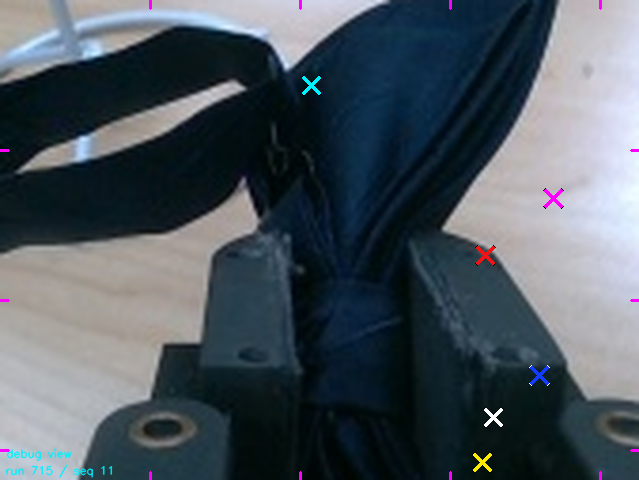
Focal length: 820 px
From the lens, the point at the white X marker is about 7.5cm away.
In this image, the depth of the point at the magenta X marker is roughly 27.1cm.
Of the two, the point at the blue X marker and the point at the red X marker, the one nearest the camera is the point at the blue X marker.
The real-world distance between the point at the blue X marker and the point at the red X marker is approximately 2.5cm.
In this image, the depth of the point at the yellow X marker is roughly 7.7cm.
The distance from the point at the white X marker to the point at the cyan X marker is 6.7cm.
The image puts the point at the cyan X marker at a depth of 12.7cm.
